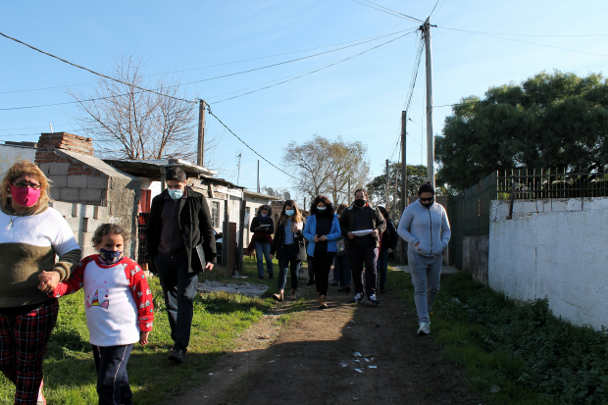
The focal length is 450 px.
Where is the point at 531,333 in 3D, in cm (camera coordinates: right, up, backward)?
(257, -148, -509)

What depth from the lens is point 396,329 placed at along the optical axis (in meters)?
6.33

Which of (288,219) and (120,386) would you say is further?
(288,219)

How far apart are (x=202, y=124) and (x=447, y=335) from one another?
1304 cm

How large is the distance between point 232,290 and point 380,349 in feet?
13.1

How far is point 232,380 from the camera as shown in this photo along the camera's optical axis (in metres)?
4.30

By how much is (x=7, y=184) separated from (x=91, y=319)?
1.11m

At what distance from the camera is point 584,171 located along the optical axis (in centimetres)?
2194

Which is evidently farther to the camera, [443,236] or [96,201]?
[96,201]

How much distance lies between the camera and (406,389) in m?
4.11

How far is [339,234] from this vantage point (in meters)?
7.70

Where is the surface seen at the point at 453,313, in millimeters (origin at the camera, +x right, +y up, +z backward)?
(2197, -1628, -6617)

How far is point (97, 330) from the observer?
10.3ft

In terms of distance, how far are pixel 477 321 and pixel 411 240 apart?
5.12ft

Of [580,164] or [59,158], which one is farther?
[580,164]

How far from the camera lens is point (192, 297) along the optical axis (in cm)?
485

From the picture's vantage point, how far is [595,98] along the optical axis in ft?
71.1

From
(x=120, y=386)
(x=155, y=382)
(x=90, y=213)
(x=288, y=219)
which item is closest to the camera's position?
(x=120, y=386)

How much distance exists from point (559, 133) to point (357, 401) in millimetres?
22025

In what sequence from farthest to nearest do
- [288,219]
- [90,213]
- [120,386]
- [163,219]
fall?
1. [288,219]
2. [90,213]
3. [163,219]
4. [120,386]

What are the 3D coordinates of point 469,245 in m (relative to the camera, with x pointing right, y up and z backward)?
(4.02, -1.05, -10.96)

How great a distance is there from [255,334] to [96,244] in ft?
10.6

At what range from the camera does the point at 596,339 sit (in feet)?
13.7
